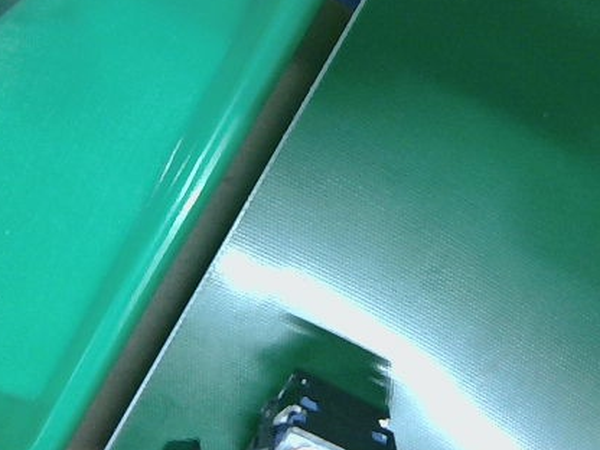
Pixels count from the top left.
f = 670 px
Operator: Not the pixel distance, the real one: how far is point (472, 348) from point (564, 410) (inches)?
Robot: approx. 1.3 in
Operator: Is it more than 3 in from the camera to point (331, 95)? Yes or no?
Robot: yes
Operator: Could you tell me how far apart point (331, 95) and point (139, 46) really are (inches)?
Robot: approx. 3.7 in
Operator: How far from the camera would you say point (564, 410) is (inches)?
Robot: approx. 7.3 in
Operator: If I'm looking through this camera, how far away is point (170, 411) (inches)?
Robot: approx. 7.9 in
